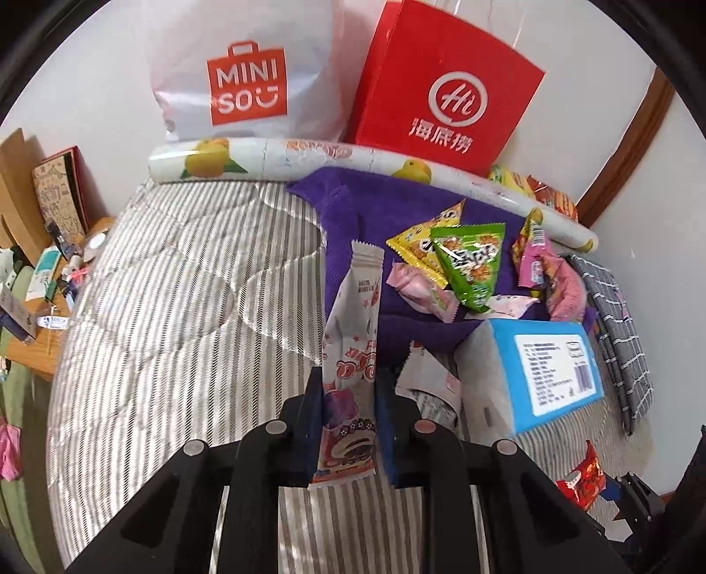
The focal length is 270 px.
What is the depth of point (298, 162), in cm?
27.2
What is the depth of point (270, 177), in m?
0.286
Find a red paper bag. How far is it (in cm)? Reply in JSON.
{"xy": [445, 92], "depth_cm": 25.0}
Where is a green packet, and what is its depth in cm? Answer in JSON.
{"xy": [469, 252], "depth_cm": 22.2}
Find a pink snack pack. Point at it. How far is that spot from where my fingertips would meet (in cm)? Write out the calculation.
Where the fingertips would meet: pixel (347, 377), depth: about 13.1 cm
Pink snack pack: pixel (349, 343), depth: about 10.3 cm
Ahead = object depth - fingertip depth = 10.3 - 13.1 = -2.8 cm
Right of the fingertips: about 0.1 cm
Down from the fingertips: about -2.1 cm
Total distance = sqrt(ahead^2 + right^2 + down^2) = sqrt((-2.8)^2 + 0.1^2 + (-2.1)^2) = 3.5 cm
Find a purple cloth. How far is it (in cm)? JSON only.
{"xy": [369, 208], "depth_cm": 30.2}
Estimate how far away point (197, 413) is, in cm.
15.3
